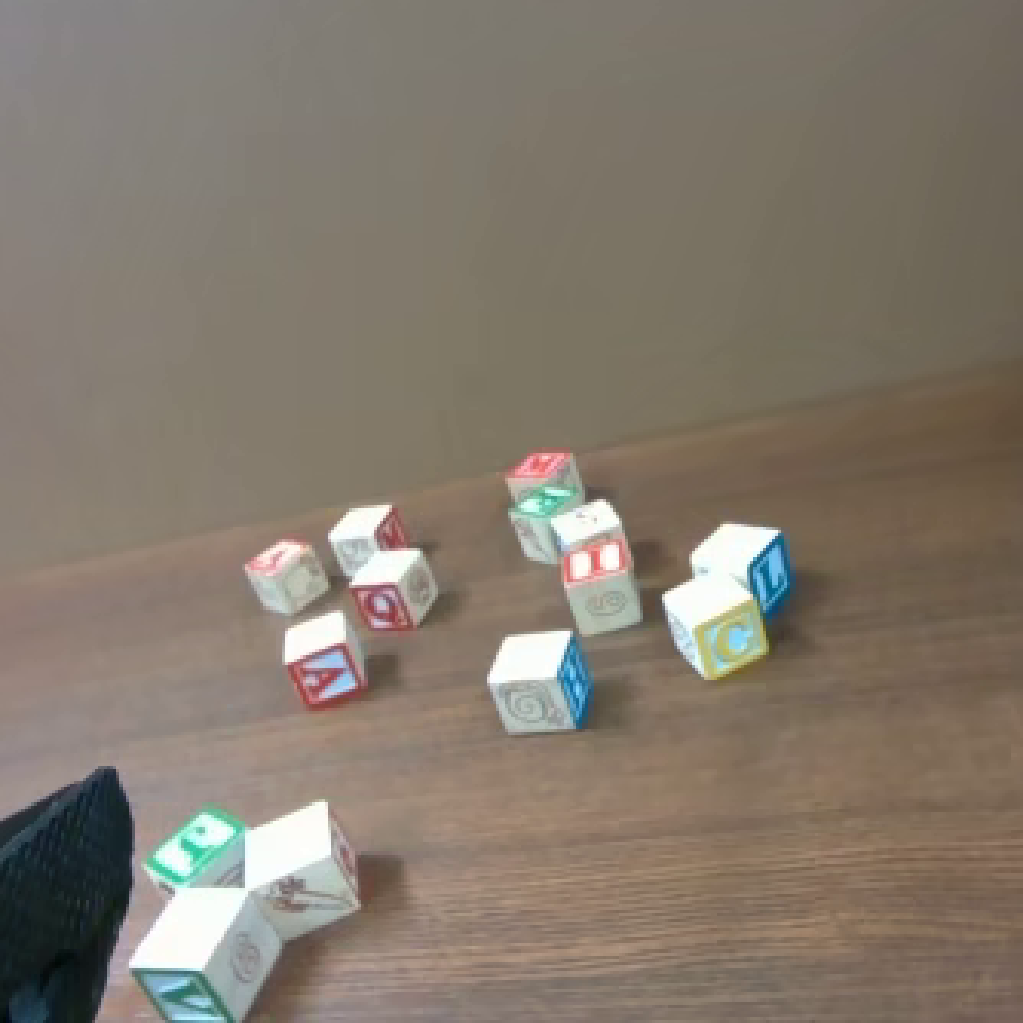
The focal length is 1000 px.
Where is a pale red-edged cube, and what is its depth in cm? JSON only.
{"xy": [390, 589], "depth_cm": 50.1}
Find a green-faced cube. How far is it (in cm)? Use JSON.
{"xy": [200, 856], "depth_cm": 34.9}
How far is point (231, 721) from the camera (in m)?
0.476
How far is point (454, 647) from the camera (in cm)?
48.0
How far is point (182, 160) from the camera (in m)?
0.589
